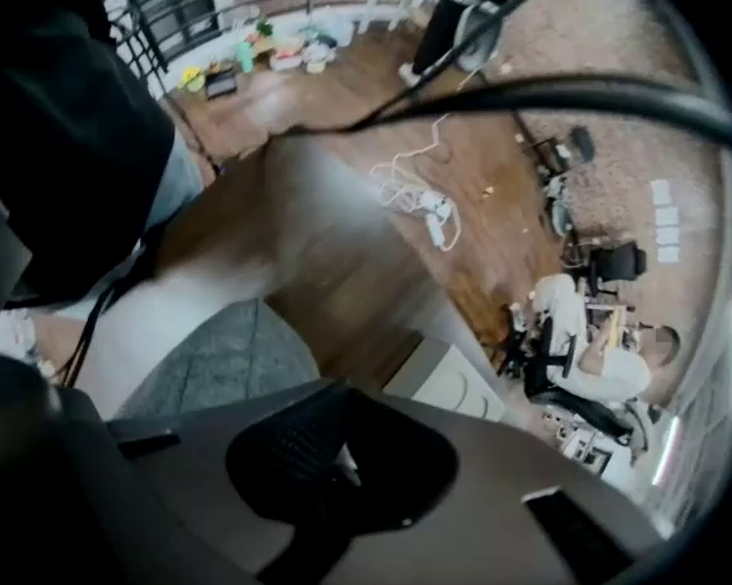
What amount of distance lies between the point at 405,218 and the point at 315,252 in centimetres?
107.7

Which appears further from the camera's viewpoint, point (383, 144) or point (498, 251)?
point (498, 251)

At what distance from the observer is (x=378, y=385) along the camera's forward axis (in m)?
0.287

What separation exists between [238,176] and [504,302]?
77.09 inches

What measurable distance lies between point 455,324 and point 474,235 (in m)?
1.344

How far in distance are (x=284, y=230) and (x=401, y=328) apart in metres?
0.227

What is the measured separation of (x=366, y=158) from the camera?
1.084 meters

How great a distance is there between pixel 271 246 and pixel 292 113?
53.14 inches

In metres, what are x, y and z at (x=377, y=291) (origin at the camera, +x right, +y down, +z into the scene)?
(0.017, -0.001, 0.287)

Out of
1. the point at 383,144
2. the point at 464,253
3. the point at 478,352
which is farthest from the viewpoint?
the point at 464,253

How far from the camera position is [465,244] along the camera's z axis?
1355mm

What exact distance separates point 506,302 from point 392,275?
174.5cm

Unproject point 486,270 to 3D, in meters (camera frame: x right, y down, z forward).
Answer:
(0.989, -0.172, 1.442)

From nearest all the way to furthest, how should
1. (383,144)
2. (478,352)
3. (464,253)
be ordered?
(478,352), (383,144), (464,253)

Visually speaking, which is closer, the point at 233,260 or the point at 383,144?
the point at 233,260

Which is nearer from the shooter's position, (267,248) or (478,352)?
(267,248)

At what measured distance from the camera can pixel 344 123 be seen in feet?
3.346

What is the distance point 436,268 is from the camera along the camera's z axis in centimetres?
127.8

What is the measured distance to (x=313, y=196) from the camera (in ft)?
0.823

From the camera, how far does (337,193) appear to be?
0.861ft

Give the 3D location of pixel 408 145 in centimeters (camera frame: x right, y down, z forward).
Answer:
(32.3, -105.5, 116.7)

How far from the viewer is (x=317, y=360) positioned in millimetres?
260

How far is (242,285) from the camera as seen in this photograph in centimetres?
22.6
